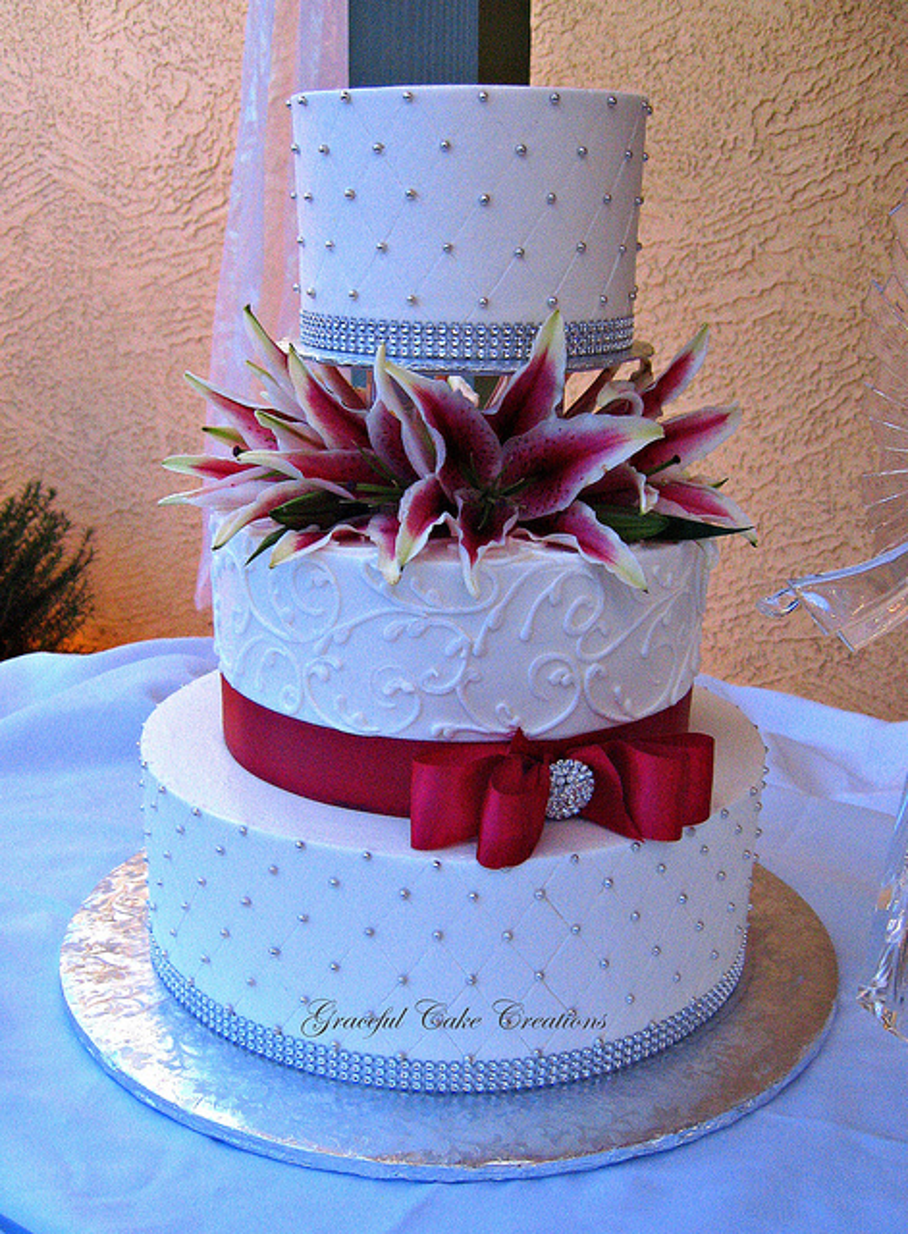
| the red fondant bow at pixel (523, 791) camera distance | 718 millimeters. |
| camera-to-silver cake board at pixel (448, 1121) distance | 743 millimeters. |
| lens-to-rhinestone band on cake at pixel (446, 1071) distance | 759 millimeters. |
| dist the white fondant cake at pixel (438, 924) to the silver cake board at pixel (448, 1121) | 82 millimeters. |
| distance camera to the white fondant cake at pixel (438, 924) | 736 millimeters. |
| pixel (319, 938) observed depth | 751 millimeters. |
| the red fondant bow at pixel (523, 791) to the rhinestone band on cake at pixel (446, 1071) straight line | 130 millimeters. |
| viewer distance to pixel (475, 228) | 725 millimeters. |
